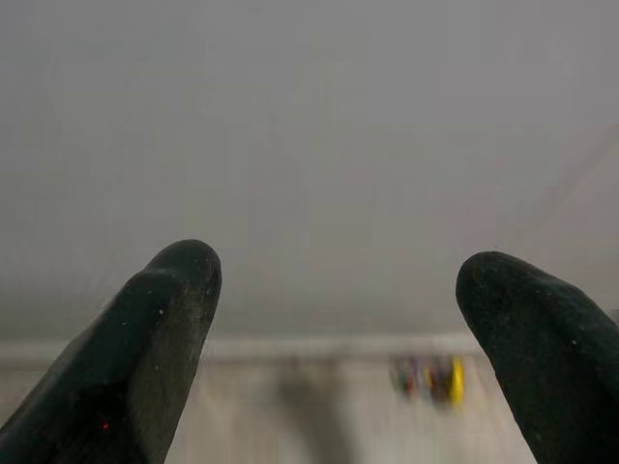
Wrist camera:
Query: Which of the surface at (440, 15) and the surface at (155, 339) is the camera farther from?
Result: surface at (440, 15)
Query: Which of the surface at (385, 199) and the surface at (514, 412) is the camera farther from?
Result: surface at (385, 199)
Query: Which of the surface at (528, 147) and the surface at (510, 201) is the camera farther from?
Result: surface at (510, 201)
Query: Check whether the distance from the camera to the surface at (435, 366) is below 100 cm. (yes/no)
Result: yes
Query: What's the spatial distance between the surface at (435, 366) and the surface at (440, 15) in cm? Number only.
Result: 67.8
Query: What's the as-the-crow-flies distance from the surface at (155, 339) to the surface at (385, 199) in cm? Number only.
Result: 32.0
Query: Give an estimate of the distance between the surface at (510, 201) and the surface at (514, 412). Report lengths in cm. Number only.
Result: 34.6
